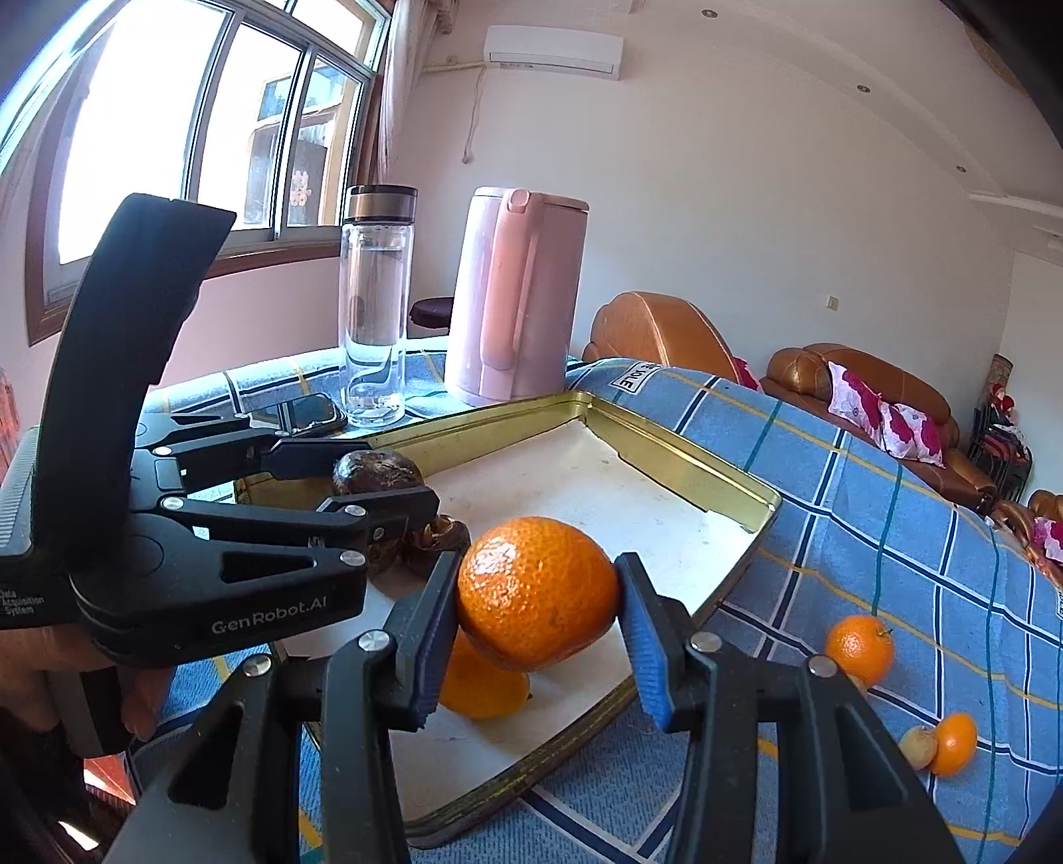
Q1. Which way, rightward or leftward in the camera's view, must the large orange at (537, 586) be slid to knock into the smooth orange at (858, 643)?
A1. rightward

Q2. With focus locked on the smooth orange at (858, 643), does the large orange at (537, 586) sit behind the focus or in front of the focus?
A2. in front of the focus

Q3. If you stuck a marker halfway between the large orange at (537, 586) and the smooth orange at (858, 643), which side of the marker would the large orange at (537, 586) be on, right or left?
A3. left

